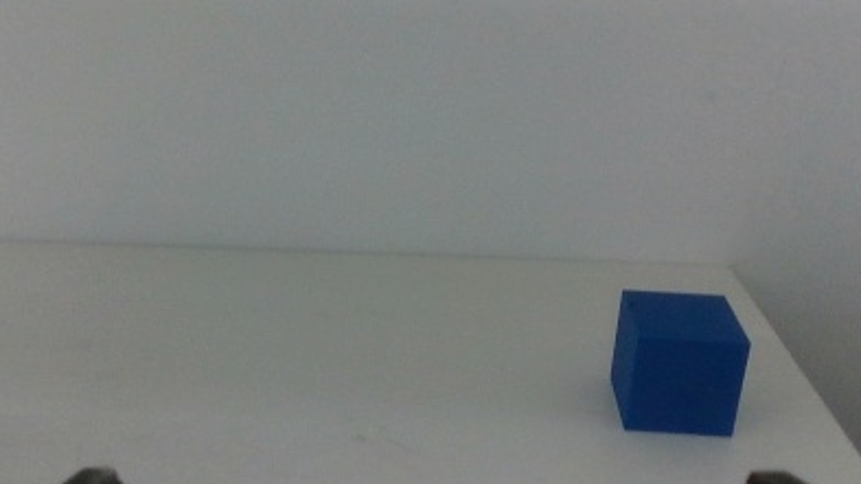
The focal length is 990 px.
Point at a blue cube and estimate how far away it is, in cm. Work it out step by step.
Location: (680, 364)
Endpoints: (675, 431), (685, 294)
Size in pixels = sqrt((685 - 675)^2 + (431 - 294)^2) = 137 px
Actual size ≈ 7.1 cm
Distance = focal length * actual size / size in pixels = 990 * 7.1 / 137 = 51.3 cm
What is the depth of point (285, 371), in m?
0.526
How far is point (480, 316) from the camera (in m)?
0.597
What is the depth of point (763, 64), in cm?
64.2
